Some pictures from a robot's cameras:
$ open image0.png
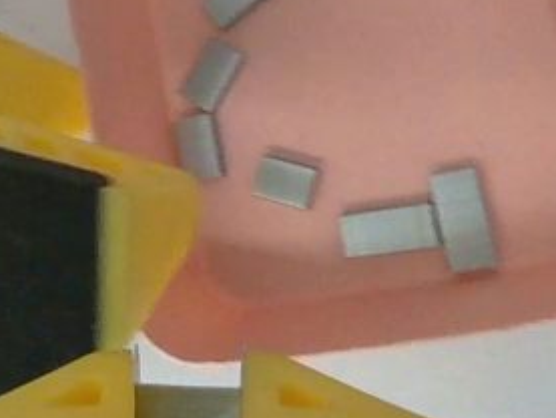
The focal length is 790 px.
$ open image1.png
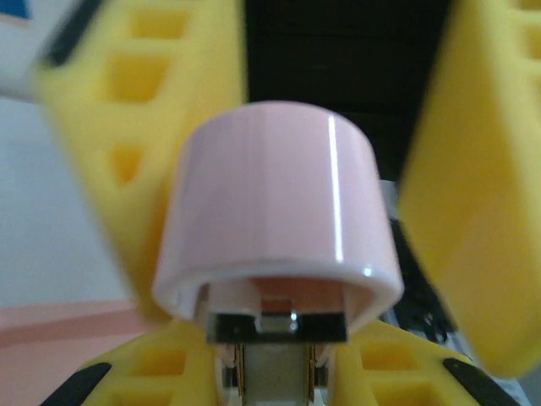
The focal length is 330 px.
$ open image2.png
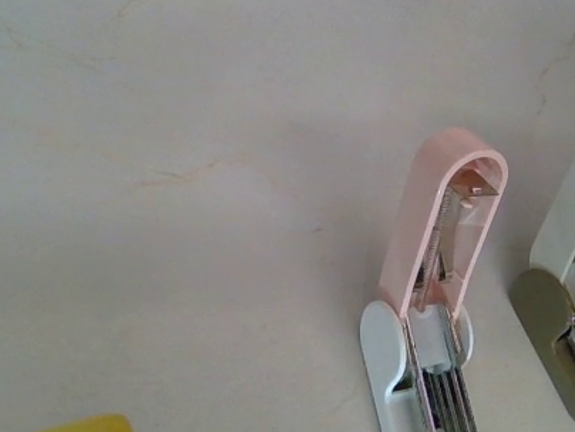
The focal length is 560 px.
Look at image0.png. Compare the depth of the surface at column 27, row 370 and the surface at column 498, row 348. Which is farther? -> Farther: the surface at column 498, row 348
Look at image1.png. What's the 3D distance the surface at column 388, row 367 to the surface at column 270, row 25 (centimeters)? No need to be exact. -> ~9 cm
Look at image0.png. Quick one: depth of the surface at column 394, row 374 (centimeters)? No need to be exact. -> That's 24 cm.
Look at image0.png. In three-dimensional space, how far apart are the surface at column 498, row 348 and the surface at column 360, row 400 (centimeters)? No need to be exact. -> Close to 16 cm.
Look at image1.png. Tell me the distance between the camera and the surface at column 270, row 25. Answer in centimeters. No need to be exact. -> Roughly 9 cm from the viewpoint.
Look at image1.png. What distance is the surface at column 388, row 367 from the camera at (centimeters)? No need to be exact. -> 7 cm or so.
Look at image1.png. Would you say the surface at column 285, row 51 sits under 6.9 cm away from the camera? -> No
